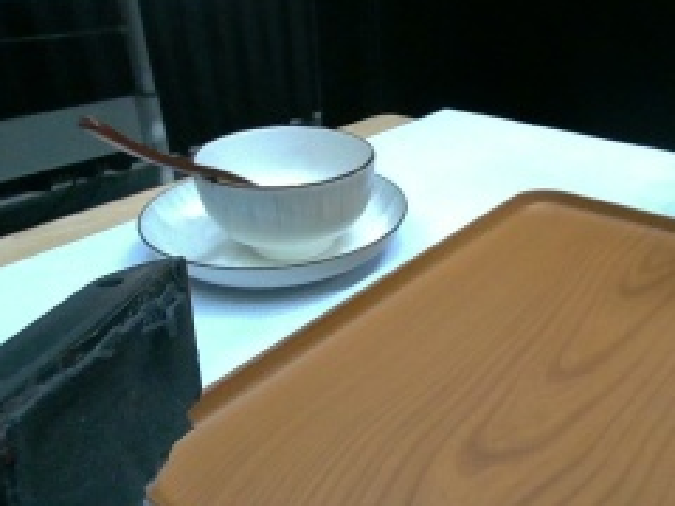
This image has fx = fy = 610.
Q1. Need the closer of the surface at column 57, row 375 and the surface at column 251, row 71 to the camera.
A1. the surface at column 57, row 375

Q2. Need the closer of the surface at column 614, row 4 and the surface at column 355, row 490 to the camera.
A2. the surface at column 355, row 490

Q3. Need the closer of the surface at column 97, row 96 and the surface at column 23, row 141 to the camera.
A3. the surface at column 23, row 141

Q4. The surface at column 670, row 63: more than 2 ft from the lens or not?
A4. yep

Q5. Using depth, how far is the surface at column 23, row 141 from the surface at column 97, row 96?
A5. 1.6 ft

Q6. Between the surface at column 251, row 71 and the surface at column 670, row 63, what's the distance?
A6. 5.9 ft

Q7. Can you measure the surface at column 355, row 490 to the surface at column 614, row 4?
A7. 4.2 ft

